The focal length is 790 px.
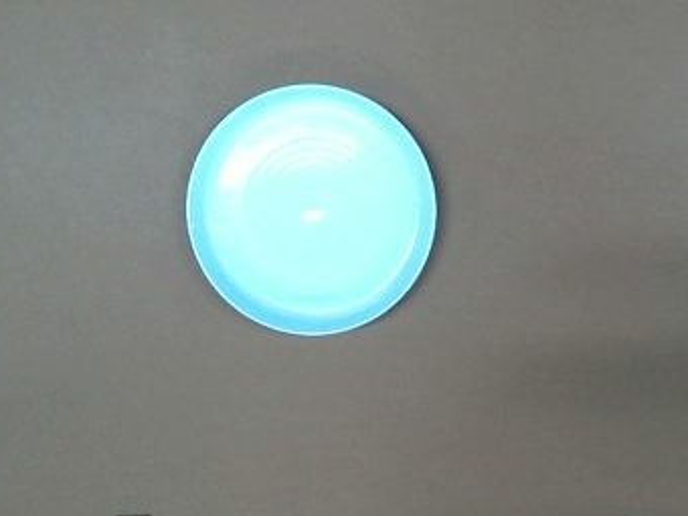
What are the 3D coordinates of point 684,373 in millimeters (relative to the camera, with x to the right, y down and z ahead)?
(262, 89, 576)

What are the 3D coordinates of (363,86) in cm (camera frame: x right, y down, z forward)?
(1.5, -12.9, 59.3)

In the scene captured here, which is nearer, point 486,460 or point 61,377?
point 486,460

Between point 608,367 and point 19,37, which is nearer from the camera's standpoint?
point 608,367

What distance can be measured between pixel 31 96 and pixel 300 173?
8.47 inches

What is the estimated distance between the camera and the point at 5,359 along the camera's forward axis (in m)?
0.65

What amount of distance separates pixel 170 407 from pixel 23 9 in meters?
0.32

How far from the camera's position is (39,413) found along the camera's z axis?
2.123 ft

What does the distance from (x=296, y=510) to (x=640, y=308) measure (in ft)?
1.02

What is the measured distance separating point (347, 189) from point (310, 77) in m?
0.09

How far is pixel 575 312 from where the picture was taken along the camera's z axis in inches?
23.00

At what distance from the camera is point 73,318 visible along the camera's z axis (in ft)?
2.09

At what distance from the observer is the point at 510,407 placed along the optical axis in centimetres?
59.6

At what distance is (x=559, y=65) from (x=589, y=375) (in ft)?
0.78

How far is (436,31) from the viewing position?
0.58 m

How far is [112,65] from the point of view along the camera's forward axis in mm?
617

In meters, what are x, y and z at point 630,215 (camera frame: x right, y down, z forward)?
(0.216, -0.032, 0.573)

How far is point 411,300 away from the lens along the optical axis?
60.0 cm

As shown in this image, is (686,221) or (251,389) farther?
(251,389)

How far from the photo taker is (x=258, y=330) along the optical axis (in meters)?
0.62

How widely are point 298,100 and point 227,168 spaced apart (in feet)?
0.24
